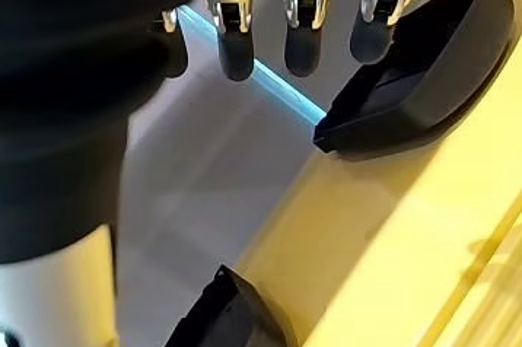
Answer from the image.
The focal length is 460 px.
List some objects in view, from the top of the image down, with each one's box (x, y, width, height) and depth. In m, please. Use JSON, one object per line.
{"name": "black plastic part", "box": [284, 25, 38, 52], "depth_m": 0.177}
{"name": "black plastic part", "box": [219, 29, 35, 53], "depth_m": 0.180}

